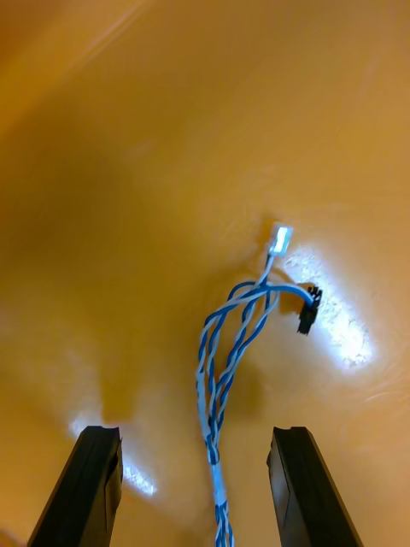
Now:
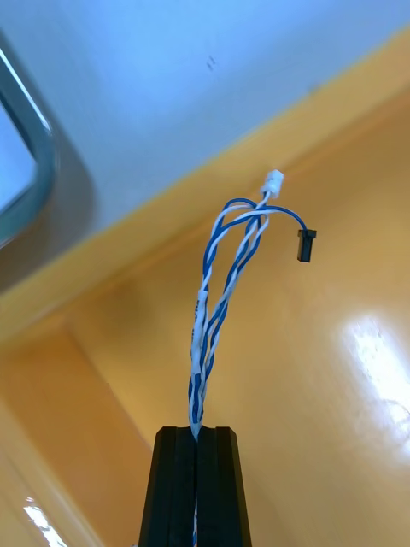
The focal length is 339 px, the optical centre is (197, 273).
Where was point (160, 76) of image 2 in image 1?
out of view
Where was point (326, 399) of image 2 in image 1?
[291, 405]
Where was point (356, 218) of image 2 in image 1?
[320, 67]
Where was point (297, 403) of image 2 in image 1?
[245, 420]
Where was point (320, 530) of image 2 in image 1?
out of view
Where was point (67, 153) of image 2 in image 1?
out of view
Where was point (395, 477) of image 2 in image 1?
[395, 489]
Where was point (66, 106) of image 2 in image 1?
out of view
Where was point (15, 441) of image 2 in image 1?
out of view
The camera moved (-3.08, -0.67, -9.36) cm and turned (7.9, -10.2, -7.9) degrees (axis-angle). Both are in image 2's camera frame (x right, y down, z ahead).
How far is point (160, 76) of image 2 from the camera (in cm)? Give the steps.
In image 1: out of view, so can't triangulate
Depth by eye ≈ 18.1 cm
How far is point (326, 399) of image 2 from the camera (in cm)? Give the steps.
In image 1: (291, 405)
Lens distortion: small
Without the rotation = (291, 405) rotated by (-7.9, 10.2, 7.9) degrees = (344, 492)
Disparity in y = 492 - 399 = 93 px
Pixels from centre = 492 - 273 = 219 px
Depth = (focal length · move down - pixels from centre · move ahead) / disparity = (339 · (-0.67) - 219 · (-9.36)) / 93 = (-227.13 - (-2049.84)) / 93 = 1822.71 / 93 = 19.6 cm
